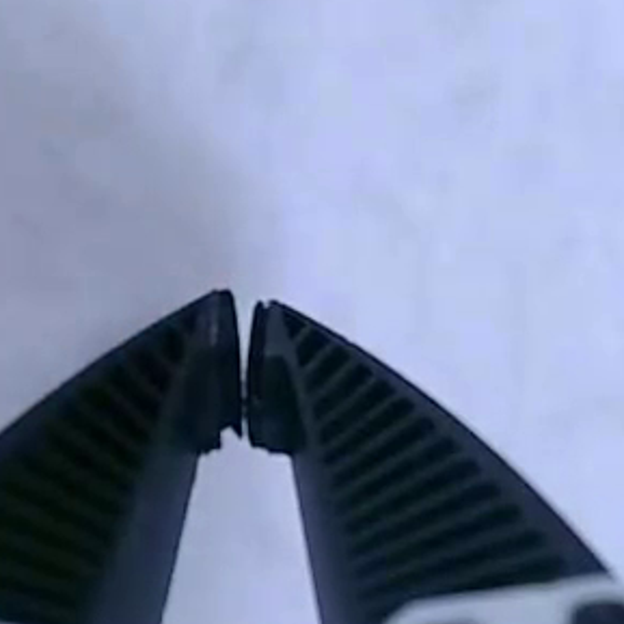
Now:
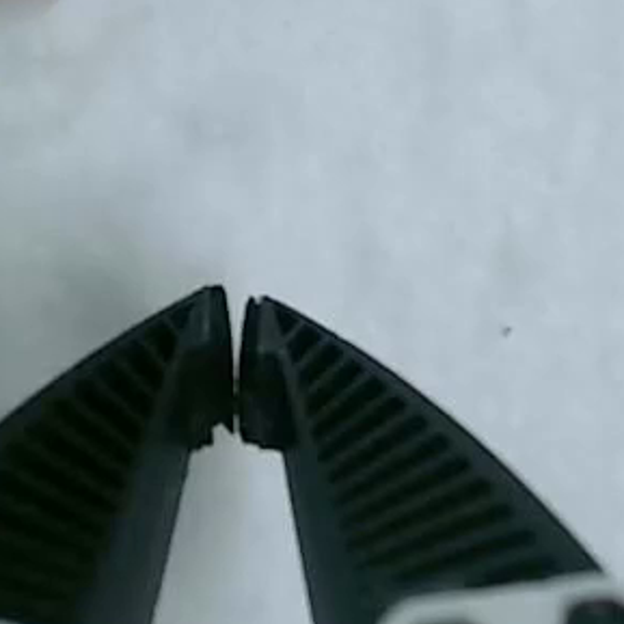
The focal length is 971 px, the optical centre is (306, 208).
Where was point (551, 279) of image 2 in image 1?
hidden
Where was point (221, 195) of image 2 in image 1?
hidden
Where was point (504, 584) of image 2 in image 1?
on the gripper
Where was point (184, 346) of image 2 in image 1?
on the gripper
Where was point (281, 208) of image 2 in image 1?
hidden
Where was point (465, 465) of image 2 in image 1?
on the gripper
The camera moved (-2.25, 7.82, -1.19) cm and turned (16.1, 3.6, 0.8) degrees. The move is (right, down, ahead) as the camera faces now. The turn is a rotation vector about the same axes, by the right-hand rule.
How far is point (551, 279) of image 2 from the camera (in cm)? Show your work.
Same point in image 1: hidden, so can't triangulate
Depth ≈ 12.9 cm
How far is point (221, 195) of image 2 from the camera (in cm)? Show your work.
Same point in image 1: hidden, so can't triangulate
Depth ≈ 12.7 cm
